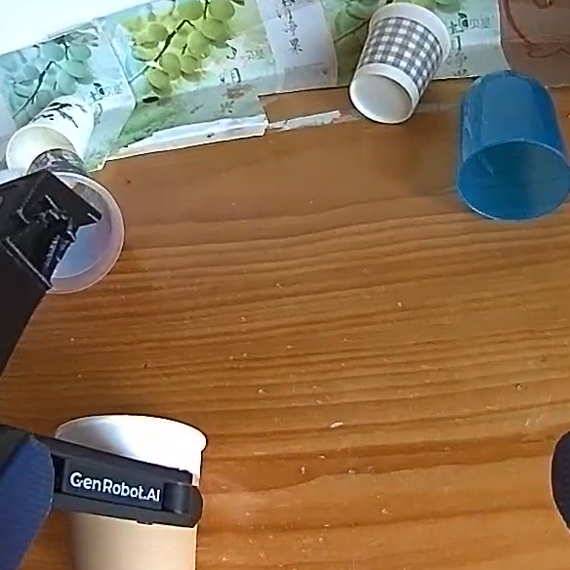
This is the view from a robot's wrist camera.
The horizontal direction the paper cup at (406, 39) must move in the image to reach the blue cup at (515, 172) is right.
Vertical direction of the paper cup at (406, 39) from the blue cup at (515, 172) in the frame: up
